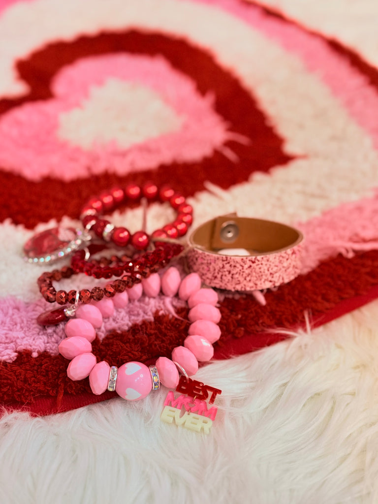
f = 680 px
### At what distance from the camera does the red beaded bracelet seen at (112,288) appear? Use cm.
35.7 centimeters.

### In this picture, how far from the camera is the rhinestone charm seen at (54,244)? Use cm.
40.7 centimeters.

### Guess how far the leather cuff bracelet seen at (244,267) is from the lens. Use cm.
36.9 centimeters.

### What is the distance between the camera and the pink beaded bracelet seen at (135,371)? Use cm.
32.9 centimeters.

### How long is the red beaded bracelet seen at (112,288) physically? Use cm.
7.9 centimeters.

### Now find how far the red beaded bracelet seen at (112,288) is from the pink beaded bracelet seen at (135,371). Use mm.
50 millimeters.

